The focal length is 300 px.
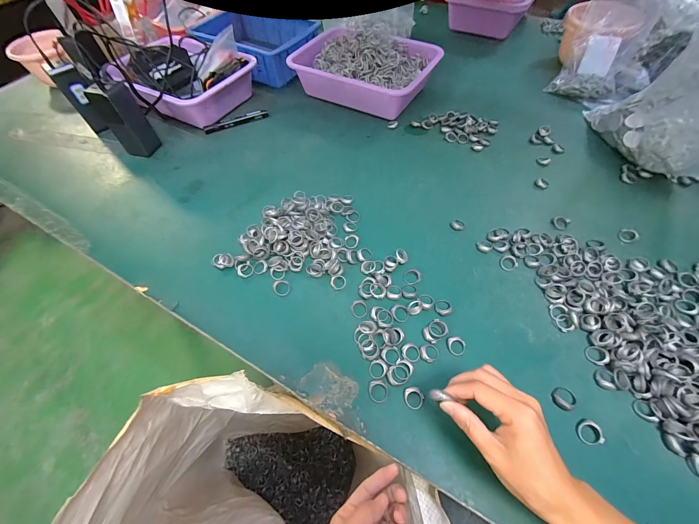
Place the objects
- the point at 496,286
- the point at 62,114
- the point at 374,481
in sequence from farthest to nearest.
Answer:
the point at 62,114 → the point at 496,286 → the point at 374,481

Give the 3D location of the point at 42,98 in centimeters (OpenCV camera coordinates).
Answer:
(-81.9, -43.7, 80.7)

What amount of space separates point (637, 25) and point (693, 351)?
0.775 m

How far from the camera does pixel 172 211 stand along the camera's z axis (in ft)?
1.827

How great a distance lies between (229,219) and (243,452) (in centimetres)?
74.6

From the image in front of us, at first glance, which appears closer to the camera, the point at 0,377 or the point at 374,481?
the point at 374,481

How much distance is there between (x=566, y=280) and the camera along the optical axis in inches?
16.52

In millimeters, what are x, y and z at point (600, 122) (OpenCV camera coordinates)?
(513, -285, 619)

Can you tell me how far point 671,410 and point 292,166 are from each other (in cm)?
65.6

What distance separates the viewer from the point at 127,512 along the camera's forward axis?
442 millimetres

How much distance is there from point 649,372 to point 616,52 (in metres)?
0.714

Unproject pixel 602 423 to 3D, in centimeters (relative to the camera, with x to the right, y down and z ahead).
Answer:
(27.2, 17.4, 32.6)

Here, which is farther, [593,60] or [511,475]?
[593,60]

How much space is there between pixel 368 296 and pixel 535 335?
0.220 meters

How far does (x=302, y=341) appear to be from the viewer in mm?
408

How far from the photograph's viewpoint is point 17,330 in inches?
49.56

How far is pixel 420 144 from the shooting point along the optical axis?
626 millimetres

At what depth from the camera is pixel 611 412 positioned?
333 mm

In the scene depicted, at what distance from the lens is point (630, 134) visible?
55.1 centimetres

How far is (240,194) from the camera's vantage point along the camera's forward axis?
586 mm

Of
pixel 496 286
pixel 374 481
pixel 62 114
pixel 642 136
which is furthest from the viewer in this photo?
pixel 62 114

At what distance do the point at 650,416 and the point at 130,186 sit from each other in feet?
2.875

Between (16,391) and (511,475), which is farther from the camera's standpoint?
(16,391)
